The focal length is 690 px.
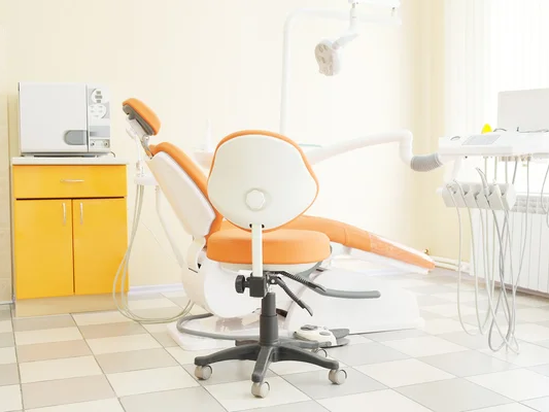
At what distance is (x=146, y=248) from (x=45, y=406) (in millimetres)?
2240

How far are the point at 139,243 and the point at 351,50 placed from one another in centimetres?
215

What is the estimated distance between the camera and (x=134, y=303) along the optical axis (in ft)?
14.0

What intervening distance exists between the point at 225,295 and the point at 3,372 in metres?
0.97

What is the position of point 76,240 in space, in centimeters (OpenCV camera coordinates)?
(-114, 20, 399)

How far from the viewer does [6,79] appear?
4.25 meters

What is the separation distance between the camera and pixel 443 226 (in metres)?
5.36

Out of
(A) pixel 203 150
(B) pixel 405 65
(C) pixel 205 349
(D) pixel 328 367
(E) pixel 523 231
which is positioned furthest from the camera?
(B) pixel 405 65

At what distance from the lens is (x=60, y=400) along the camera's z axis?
8.19 ft

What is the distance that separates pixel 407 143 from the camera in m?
2.85

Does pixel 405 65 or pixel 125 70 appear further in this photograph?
pixel 405 65

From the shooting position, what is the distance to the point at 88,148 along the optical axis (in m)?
4.04

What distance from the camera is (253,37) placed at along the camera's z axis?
489 cm

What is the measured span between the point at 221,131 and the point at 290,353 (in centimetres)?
245

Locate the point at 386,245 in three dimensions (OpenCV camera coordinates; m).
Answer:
(0.56, 0.20, 3.41)

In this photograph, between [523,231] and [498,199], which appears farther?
[523,231]

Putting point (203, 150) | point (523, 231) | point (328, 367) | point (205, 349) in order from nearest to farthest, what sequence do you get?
point (328, 367) < point (205, 349) < point (203, 150) < point (523, 231)

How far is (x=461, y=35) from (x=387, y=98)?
0.72 metres

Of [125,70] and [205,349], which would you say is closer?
[205,349]

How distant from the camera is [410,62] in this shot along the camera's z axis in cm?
546

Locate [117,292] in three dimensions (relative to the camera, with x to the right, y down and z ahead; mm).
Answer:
(-955, 525, 4224)

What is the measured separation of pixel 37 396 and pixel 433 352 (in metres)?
1.68

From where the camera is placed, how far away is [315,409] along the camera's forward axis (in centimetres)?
236
